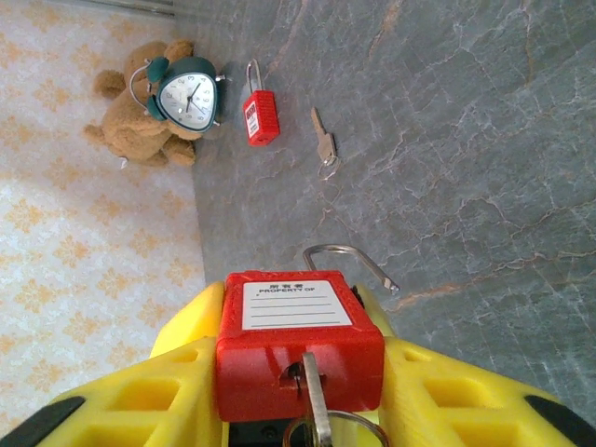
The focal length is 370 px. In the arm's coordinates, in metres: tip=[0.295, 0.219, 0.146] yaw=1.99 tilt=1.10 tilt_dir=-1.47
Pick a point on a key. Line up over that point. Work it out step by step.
Key: at (315, 402)
Spot straight below the gripper: (569, 278)
Error right in the image ≈ 0.022 m, after correcting for the viewing angle (in raw pixels, the point is left of the landing spot)
Error up in the image ≈ 0.005 m, after correcting for the viewing angle (in raw pixels, the point is below the landing spot)
Image right, in the arm's axes = (cos(yaw), sin(yaw)) = (cos(1.99), sin(1.99)) = (-0.407, 0.913)
Image up, in the arm's axes = (-sin(yaw), cos(yaw)) = (-0.913, -0.407)
Move = error right × image right + error up × image up = 0.022 × (-0.407, 0.913) + 0.005 × (-0.913, -0.407) = (-0.014, 0.018) m
Target = tip + move = (0.295, 0.219) + (-0.014, 0.018) = (0.281, 0.237) m
Length of the move = √((-0.014)² + 0.018²) = 0.023 m
Lined up before moving (within 0.02 m)? 0.023 ≥ 0.02, so no
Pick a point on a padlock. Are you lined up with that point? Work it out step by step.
Padlock: at (300, 345)
Spot straight below the gripper: (569, 278)
Error right in the image ≈ 0.012 m, after correcting for the viewing angle (in raw pixels, the point is left of the landing spot)
Error up in the image ≈ 0.011 m, after correcting for the viewing angle (in raw pixels, the point is below the landing spot)
Image right, in the arm's axes = (cos(yaw), sin(yaw)) = (cos(1.99), sin(1.99)) = (-0.407, 0.913)
Image up, in the arm's axes = (-sin(yaw), cos(yaw)) = (-0.913, -0.407)
Move = error right × image right + error up × image up = 0.012 × (-0.407, 0.913) + 0.011 × (-0.913, -0.407) = (-0.015, 0.006) m
Target = tip + move = (0.295, 0.219) + (-0.015, 0.006) = (0.280, 0.225) m
Length of the move = √((-0.015)² + 0.006²) = 0.016 m
Lined up (within 0.02 m)? 0.016 < 0.02, so yes
